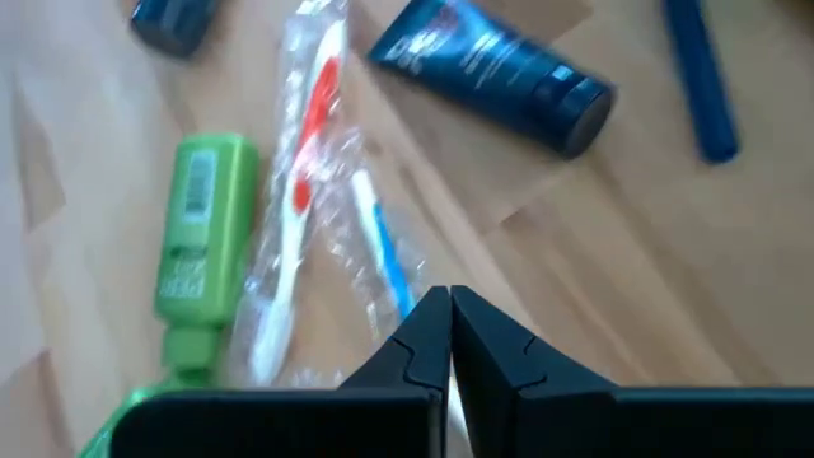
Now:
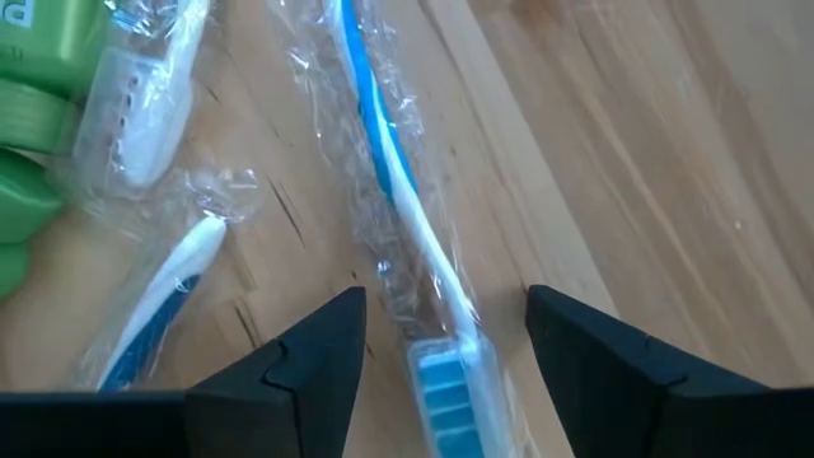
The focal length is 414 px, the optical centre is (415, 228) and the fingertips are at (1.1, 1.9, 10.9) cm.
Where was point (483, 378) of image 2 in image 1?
out of view
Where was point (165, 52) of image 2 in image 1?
[276, 291]
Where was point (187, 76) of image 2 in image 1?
[290, 303]
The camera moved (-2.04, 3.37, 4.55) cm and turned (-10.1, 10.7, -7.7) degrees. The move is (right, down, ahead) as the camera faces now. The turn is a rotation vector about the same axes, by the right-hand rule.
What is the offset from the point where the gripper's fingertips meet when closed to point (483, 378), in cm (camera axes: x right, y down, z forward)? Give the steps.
Same point in image 1: out of view, so can't triangulate
Estimated depth ≈ 10.1 cm
Right of the camera = (x - centre x) × depth / focal length = (483 - 415) × 10.1 / 414 = 1.7 cm
Down from the camera = (y - centre y) × depth / focal length = (378 - 228) × 10.1 / 414 = 3.7 cm
Offset = (right, down, depth) - fingertips = (1.7, 3.7, 10.1) - (1.1, 1.9, 10.9) = (0.6, 1.8, -0.8) cm
If I closed now, would that point be between the fingertips? maybe
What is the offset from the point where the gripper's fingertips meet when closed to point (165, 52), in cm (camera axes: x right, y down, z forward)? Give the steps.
Same point in image 1: (276, 291)
Lens distortion: small
Without the rotation = (276, 291) rotated by (10.1, -10.7, 7.7) degrees = (182, 194)
Shift in y = 194 - 52 = 142 px
Pixels from centre = 194 - 228 = -34 px
Depth = (focal length × move down - pixels from centre × move ahead) / shift = (414 × 3.37 - (-34) × 4.55) / 142 = (1395.18 - (-154.7)) / 142 = 1549.88 / 142 = 10.9 cm
Right of the camera = (x - centre x) × depth / focal length = (165 - 415) × 10.9 / 414 = -6.6 cm
Down from the camera = (y - centre y) × depth / focal length = (52 - 228) × 10.9 / 414 = -4.6 cm
Offset = (right, down, depth) - fingertips = (-6.6, -4.6, 10.9) - (1.1, 1.9, 10.9) = (-7.7, -6.5, 0.0) cm
If I closed now, would that point be between the fingertips? no
